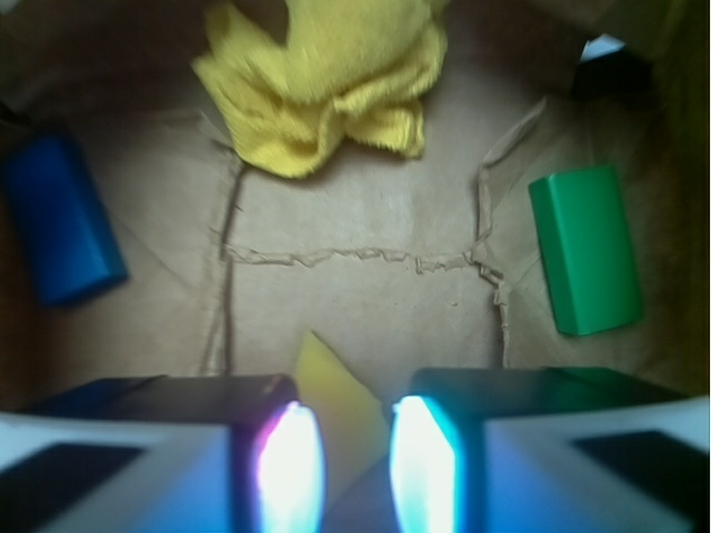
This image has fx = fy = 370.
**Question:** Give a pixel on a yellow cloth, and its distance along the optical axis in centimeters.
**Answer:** (x=332, y=79), 11.3 cm

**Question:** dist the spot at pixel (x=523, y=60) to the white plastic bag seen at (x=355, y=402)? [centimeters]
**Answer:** I can't find the white plastic bag in this picture.

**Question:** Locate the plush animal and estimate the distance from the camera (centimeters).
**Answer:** This image doesn't seem to have a plush animal in it.

